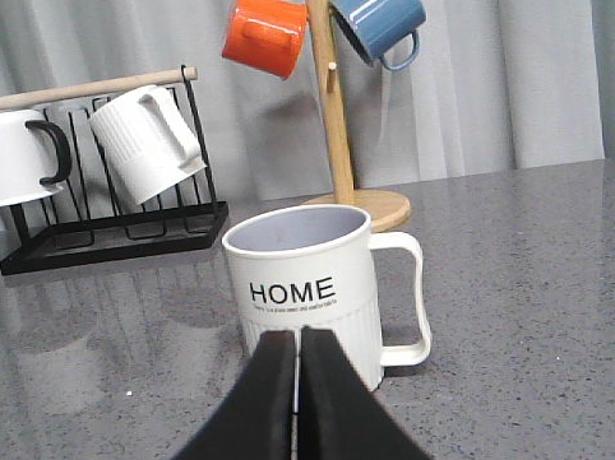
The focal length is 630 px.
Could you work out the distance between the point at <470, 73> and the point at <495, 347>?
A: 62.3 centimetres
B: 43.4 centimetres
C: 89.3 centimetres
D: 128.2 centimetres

B

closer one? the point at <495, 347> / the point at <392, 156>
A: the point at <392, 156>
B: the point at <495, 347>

B

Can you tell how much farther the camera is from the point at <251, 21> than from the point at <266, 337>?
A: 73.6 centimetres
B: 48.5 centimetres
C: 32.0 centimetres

B

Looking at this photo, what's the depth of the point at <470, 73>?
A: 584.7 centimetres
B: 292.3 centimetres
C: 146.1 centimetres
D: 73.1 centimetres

D

